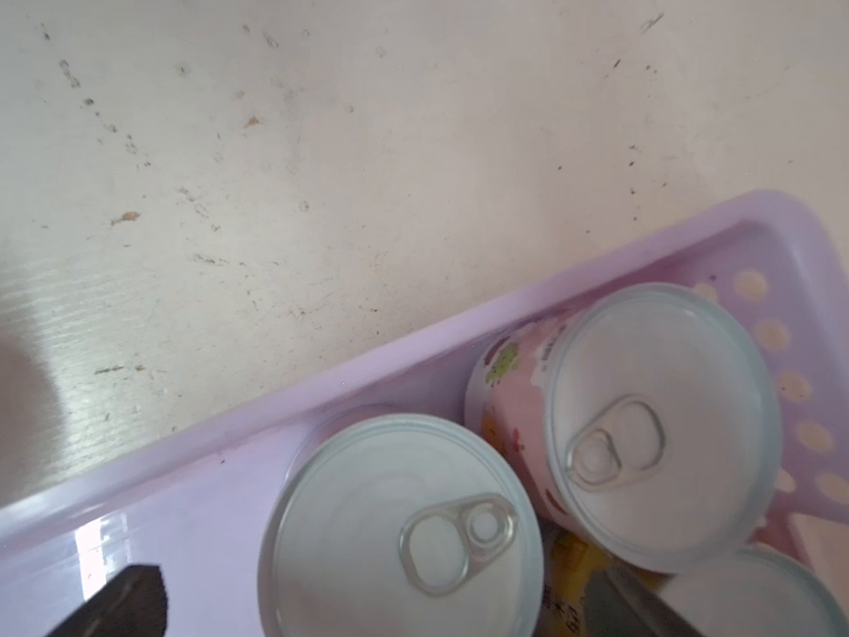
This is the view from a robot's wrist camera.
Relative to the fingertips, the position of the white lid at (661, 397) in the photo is higher.
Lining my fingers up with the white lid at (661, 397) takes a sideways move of 8 centimeters right.
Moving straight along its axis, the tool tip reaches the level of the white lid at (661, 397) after 5 centimeters.
